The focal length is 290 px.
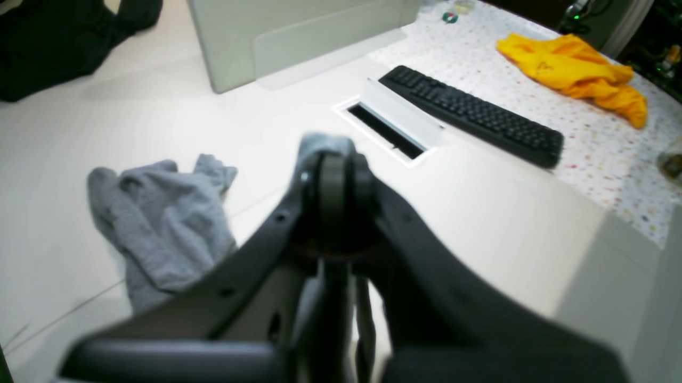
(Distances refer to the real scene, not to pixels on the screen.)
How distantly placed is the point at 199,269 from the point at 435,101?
1.918 feet

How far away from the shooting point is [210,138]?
0.556m

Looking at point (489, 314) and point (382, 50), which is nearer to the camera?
point (489, 314)

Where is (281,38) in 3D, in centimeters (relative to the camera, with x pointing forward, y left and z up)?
(65.6, 13.5, 34.7)

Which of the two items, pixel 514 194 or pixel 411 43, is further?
pixel 411 43

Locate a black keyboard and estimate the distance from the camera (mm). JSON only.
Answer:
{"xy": [471, 115], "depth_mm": 649}

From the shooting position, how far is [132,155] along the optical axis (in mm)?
511

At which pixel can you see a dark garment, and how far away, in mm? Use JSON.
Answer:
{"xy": [59, 36], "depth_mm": 669}

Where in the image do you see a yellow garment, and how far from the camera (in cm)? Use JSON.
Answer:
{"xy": [576, 67], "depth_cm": 75.5}

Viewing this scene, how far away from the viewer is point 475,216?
19.89 inches

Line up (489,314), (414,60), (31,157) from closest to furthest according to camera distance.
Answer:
(489,314) < (31,157) < (414,60)

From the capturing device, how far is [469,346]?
4.8cm

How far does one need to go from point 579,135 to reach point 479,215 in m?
0.404

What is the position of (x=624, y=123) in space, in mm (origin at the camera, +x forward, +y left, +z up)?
(739, -727, 177)

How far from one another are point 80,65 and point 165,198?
1.529ft

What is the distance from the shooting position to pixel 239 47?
60.0cm

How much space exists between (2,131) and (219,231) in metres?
0.480

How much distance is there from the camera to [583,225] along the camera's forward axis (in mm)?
520

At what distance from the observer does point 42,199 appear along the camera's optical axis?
1.446ft

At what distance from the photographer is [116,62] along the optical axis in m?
0.673
